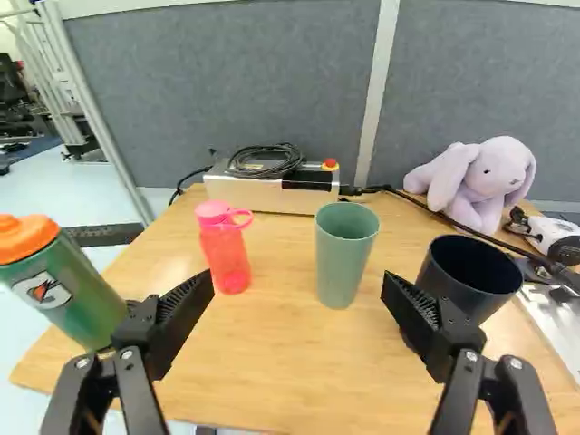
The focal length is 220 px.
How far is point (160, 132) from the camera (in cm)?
65.1
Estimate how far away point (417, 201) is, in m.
0.577
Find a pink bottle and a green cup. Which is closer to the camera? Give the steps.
Pink bottle: pixel (220, 233), depth: about 29.4 cm
Green cup: pixel (347, 226), depth: about 33.6 cm
Compare the depths: 29.4 < 33.6
Closer to the camera: pink bottle
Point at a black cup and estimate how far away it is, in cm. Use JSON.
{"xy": [464, 269], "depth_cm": 27.0}
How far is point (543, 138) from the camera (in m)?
0.572
